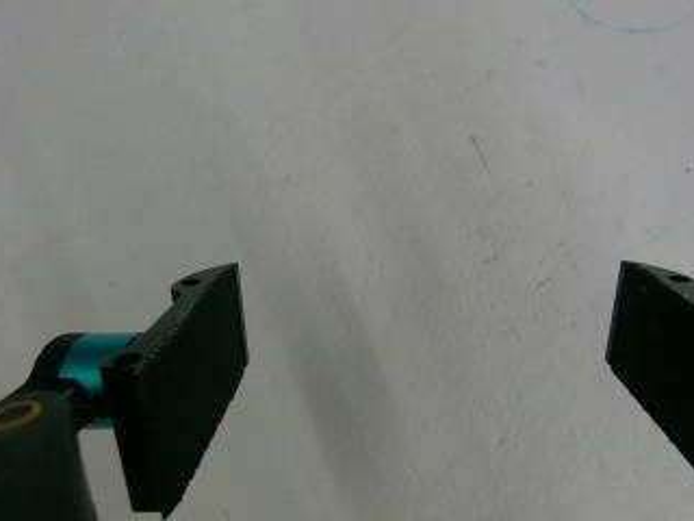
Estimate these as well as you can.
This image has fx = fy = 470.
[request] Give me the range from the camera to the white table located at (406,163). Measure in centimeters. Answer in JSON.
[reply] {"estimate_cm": 17.5}
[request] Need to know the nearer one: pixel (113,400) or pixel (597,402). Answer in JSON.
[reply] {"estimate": "pixel (113,400)"}
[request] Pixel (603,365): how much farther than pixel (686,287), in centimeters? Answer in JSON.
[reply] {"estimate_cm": 8.8}
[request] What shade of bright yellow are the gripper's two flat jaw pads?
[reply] They are black, not yellow.
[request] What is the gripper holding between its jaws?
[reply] The gripper isn't holding anything; the space between its jaws is empty.
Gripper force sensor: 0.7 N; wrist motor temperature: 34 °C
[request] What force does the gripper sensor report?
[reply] The gripper force sensor reports 0.7 N.
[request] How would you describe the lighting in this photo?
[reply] The lighting is dim and soft, with faint shadows on the pale surface.
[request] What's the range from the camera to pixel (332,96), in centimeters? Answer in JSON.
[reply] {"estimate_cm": 17.7}
